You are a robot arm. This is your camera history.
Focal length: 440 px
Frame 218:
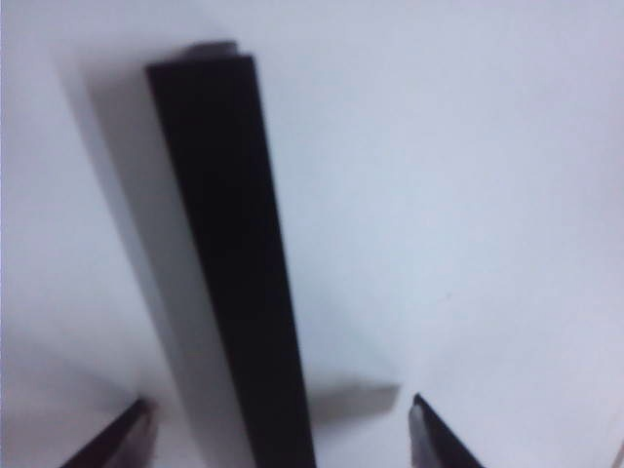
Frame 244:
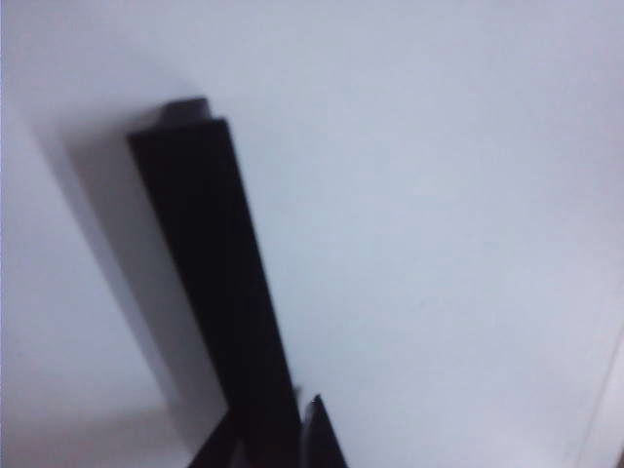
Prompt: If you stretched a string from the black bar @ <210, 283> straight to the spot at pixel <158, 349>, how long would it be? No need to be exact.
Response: 3 centimetres

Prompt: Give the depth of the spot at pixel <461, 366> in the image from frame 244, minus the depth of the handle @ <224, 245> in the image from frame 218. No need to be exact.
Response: 4 centimetres

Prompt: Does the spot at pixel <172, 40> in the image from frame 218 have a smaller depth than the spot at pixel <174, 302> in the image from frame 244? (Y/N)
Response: Y

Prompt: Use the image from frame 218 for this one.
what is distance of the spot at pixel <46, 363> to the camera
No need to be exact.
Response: 10 centimetres

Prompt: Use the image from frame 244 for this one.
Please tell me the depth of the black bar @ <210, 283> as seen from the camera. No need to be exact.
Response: 8 centimetres

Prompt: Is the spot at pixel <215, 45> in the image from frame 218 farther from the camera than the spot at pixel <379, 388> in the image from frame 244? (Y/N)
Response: N

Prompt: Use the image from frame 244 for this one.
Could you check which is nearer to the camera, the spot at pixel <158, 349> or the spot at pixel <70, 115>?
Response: The spot at pixel <70, 115>

